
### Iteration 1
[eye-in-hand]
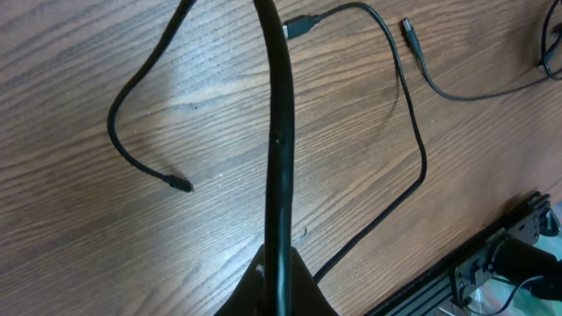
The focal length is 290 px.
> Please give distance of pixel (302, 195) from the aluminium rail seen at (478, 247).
approximately 32.3 centimeters

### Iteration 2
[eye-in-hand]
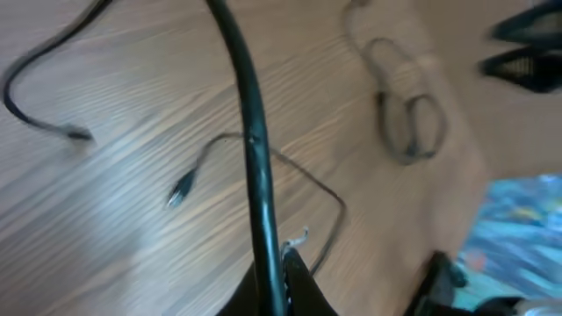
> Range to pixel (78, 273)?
approximately 26.3 centimeters
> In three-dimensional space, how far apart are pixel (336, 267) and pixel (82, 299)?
approximately 32.5 centimeters
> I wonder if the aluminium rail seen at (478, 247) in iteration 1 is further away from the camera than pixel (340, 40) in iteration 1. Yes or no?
yes
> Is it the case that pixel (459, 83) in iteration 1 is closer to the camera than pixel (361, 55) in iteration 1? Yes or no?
no
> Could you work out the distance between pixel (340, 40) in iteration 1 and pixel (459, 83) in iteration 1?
approximately 20.0 centimeters
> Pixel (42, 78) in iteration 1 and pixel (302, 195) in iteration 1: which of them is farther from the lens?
pixel (302, 195) in iteration 1
